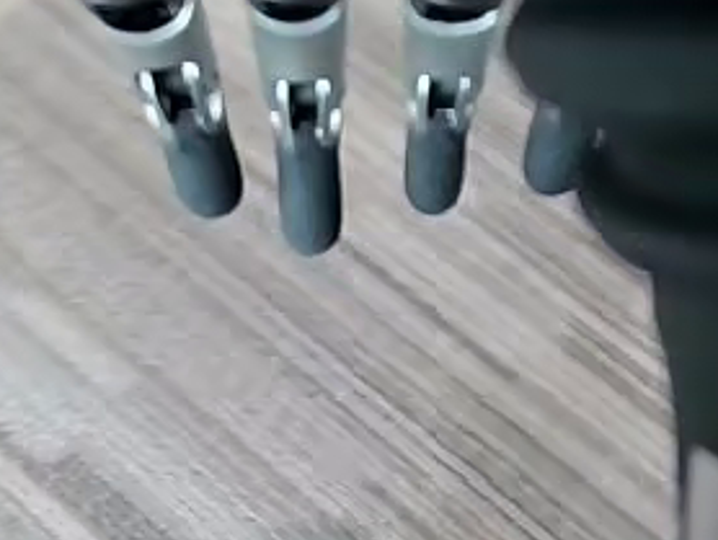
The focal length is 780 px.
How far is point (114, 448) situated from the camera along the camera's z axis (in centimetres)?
52.5

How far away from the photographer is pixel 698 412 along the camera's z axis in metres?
0.06

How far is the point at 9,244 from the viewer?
0.58m

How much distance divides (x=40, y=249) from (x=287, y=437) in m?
0.23

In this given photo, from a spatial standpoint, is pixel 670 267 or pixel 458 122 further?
pixel 458 122

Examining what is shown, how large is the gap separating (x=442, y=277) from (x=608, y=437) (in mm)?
172

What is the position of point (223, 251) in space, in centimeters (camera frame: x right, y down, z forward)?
(-10.0, -1.2, 59.7)

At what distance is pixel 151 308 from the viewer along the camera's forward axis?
1.875ft

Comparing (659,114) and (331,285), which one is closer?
(659,114)

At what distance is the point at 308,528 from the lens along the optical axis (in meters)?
0.51

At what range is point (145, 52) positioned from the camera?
12.9 centimetres

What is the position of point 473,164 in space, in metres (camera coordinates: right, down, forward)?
(0.096, -0.084, 0.651)

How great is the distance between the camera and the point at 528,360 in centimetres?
58.1

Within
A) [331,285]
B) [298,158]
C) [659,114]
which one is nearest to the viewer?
[659,114]

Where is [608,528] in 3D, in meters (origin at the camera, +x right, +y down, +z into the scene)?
(0.178, 0.183, 0.531)

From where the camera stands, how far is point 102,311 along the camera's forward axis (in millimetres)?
567

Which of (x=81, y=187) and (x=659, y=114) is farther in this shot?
(x=81, y=187)

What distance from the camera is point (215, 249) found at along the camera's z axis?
1.961ft

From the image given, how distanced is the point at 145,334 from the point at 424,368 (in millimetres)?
203

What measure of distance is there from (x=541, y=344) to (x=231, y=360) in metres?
0.23

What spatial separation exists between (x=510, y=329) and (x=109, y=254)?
0.30 metres

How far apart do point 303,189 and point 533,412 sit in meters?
0.45

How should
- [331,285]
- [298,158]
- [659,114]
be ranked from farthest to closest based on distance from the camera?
[331,285] → [298,158] → [659,114]
